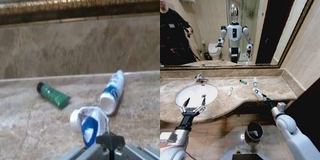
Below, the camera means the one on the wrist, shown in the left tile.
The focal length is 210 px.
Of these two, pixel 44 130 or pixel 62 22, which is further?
pixel 62 22

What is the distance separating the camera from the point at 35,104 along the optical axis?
55.0cm

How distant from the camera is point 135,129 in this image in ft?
1.37

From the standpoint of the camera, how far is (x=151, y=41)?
0.57 m

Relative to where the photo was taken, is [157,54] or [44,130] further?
[157,54]

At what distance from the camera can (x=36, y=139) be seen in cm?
43.6

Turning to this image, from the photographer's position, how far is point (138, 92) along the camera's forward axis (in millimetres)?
522

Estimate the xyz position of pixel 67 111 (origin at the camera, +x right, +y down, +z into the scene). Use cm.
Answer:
(-2.8, 5.5, 50.3)

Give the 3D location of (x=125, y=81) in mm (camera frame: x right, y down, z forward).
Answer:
(128, 3, 578)

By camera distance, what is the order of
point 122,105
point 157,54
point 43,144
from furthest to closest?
point 157,54
point 122,105
point 43,144

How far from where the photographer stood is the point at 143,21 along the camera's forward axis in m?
0.56

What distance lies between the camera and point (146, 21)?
56.3cm

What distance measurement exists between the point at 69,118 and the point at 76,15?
0.23 m

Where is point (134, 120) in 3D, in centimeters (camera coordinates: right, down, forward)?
(11.6, 6.4, 44.1)

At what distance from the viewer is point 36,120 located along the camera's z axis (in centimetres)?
49.0

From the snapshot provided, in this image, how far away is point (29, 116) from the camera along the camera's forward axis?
0.51 metres

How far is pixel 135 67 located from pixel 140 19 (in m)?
0.11

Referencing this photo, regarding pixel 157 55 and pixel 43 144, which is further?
pixel 157 55

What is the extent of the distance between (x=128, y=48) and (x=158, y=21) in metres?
0.10

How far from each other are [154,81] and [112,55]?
130 mm

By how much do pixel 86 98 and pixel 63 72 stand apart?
0.463ft

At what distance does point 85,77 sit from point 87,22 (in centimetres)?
12.1

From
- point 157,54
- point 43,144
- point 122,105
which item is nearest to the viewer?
point 43,144
